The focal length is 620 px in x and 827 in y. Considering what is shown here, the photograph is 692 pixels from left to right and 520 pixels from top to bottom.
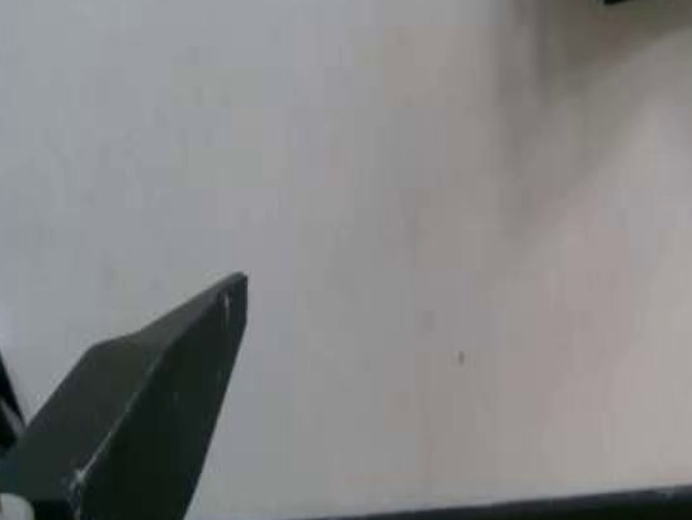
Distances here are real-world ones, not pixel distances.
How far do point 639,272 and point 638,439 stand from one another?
11.5 centimetres

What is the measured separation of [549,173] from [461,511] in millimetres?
234

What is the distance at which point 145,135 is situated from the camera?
0.449 m

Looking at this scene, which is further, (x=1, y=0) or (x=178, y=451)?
(x=1, y=0)

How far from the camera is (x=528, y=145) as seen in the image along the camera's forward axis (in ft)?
1.347

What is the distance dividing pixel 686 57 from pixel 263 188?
291 millimetres

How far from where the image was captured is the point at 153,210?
468mm

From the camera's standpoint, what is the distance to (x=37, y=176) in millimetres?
473

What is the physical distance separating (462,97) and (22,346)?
36.7 centimetres

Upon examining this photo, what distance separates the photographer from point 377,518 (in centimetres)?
53.2

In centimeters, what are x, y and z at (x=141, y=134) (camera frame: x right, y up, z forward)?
(-13.5, 6.3, 45.0)

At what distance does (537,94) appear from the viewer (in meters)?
0.399

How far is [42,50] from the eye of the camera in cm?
44.2

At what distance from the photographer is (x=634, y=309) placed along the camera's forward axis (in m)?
0.438

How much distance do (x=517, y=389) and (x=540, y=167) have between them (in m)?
0.138

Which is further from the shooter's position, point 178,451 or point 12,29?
point 12,29

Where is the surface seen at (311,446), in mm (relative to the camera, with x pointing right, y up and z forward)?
(-26, -115, 518)

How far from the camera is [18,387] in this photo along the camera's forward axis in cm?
53.5

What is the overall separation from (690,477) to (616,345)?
0.123m

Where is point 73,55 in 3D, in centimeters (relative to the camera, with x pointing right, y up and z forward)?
(-17.4, 9.9, 44.0)
